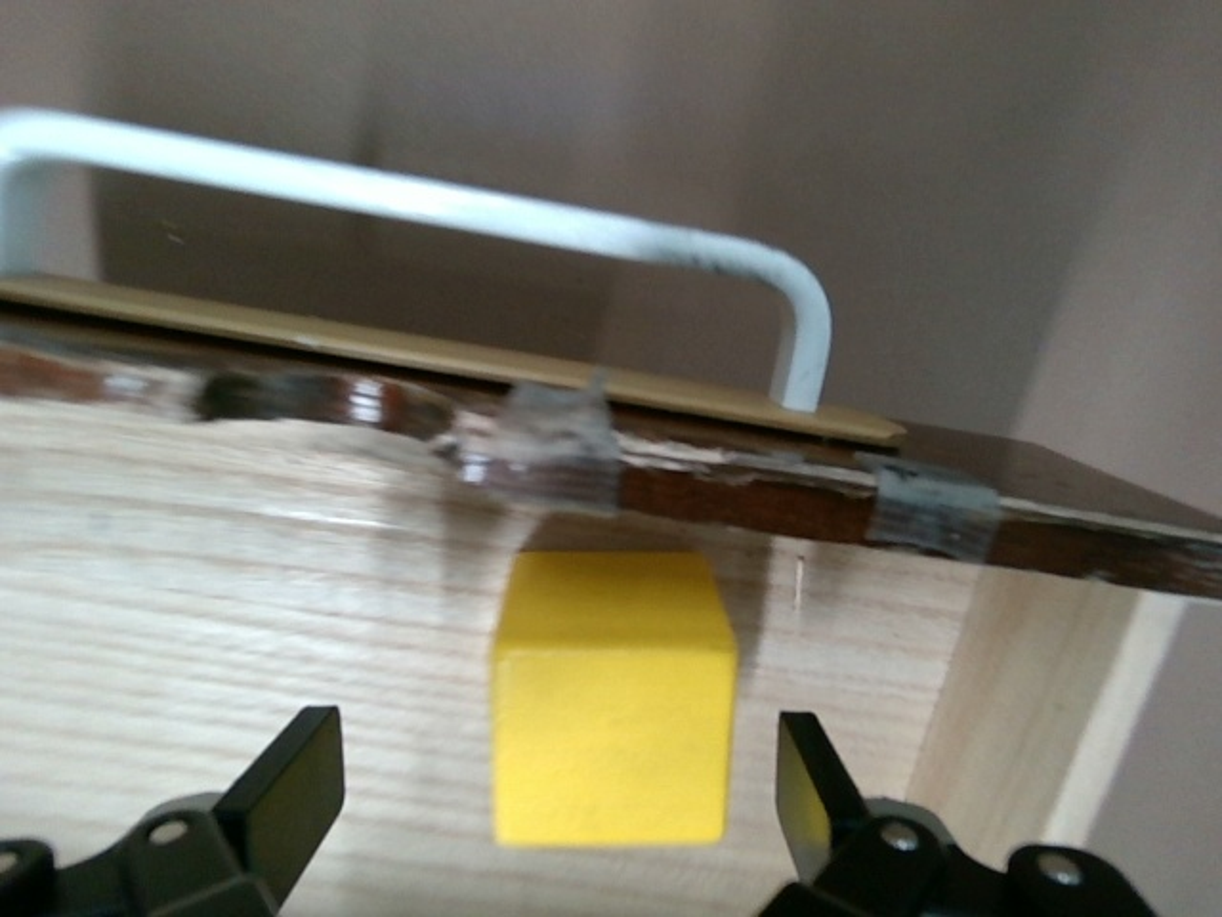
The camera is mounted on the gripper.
The yellow block near x=611, y=700: how wide? In inches, please. Answer: 1.9 inches
How far off is the yellow block near x=611, y=700 from whoever took this picture? In inches, please. Answer: 5.8 inches
